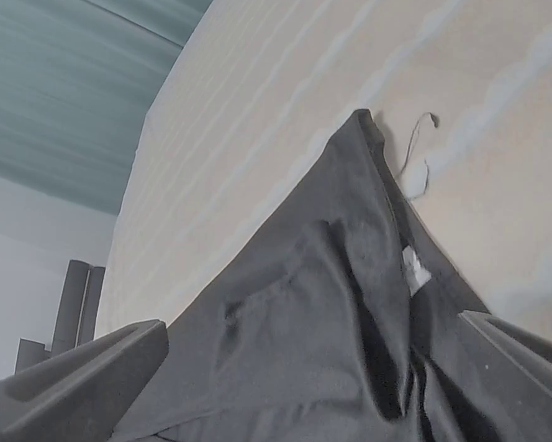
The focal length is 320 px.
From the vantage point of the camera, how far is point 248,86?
39.6 cm

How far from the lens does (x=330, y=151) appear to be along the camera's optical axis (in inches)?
7.72

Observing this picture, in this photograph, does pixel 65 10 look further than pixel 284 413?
Yes

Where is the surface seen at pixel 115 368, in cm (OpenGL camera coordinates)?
(-4.0, -3.7, -7.4)

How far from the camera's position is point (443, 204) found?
141 mm

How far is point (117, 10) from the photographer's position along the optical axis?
125.4 cm

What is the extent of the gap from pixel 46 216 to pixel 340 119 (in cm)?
272.1

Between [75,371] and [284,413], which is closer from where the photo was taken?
[75,371]

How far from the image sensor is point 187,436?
26.7 centimetres

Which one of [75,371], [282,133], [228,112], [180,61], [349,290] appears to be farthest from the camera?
[180,61]

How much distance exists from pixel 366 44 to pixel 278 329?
0.209 metres

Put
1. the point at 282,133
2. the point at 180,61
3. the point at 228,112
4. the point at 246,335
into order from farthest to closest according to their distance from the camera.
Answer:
1. the point at 180,61
2. the point at 228,112
3. the point at 282,133
4. the point at 246,335

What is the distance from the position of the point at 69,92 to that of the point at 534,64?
206.4 cm

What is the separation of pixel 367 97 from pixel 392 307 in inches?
5.32

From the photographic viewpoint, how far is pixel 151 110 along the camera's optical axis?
4.484 ft

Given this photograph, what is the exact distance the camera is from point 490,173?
122 mm

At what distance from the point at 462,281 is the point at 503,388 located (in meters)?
0.066

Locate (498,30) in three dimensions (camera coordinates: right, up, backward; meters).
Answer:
(0.115, 0.095, -0.123)

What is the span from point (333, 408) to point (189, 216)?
1.118 ft

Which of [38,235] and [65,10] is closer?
[65,10]

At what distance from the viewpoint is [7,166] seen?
189.2 cm

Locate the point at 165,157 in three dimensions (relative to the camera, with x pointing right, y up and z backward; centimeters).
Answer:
(-25.1, 13.6, -69.9)

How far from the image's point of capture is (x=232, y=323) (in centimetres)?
24.0
